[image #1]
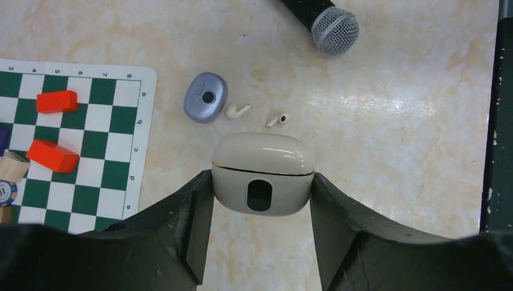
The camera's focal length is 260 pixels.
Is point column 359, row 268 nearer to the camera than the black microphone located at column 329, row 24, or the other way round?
Point column 359, row 268.

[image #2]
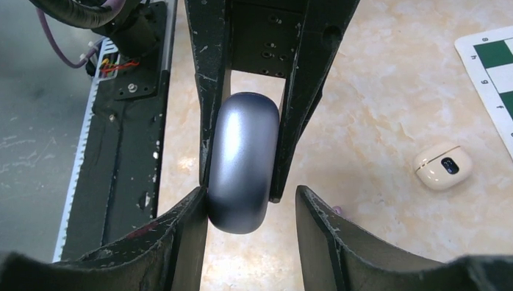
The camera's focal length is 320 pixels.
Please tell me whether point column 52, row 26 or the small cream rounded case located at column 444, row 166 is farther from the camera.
Point column 52, row 26.

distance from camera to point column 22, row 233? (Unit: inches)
16.4 inches.

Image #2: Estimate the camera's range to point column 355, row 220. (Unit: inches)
13.3 inches.

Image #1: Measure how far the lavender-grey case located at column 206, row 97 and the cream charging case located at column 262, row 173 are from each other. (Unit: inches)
8.3 inches.

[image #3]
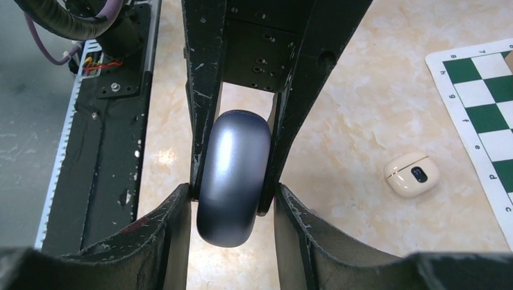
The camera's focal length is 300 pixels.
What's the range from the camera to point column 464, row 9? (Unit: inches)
17.9 inches.

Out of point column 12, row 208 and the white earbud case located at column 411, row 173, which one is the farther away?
Point column 12, row 208.

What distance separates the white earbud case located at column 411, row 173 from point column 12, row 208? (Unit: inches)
19.9 inches.

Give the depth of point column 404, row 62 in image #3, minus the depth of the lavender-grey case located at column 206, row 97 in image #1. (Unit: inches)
4.4 inches.

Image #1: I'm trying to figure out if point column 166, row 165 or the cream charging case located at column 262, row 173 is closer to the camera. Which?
The cream charging case located at column 262, row 173.

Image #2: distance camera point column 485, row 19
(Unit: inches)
16.2 inches.

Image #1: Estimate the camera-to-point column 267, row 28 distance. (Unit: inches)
13.5 inches.

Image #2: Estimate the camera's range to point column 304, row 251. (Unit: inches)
4.7 inches.

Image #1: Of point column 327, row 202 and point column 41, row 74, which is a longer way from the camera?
Point column 41, row 74.

